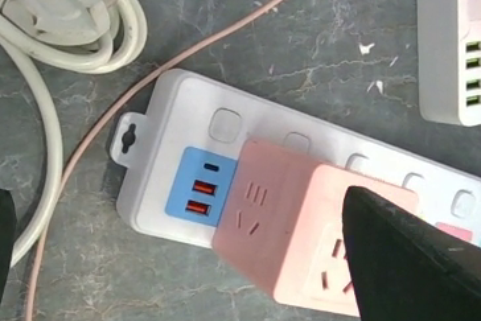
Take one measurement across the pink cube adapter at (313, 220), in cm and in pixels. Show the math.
Physical size ≈ 5.9 cm
Edge pixels: (283, 305), (333, 167)
Apparent size = √((333 − 283)² + (305 − 167)²) = 147 px
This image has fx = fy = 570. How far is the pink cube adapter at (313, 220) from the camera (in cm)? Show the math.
Distance from the camera = focal length × physical size / apparent size = 570 × 5.9 / 147 = 22.9 cm
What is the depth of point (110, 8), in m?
0.264
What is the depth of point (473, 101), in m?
0.334
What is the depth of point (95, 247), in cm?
28.9
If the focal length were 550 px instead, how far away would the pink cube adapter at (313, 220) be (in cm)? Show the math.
Distance from the camera = focal length × physical size / apparent size = 550 × 5.9 / 147 = 22.1 cm
